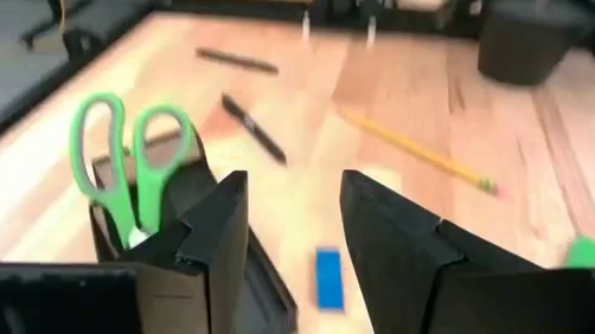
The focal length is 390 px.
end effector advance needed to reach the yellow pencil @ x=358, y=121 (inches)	13
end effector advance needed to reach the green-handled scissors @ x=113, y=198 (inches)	5
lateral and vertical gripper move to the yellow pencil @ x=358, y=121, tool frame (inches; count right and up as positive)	+5, -4
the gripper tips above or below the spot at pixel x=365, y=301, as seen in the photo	above
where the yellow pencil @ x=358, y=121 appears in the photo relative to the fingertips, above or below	above
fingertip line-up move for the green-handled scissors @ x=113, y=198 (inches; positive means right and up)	-4, -3
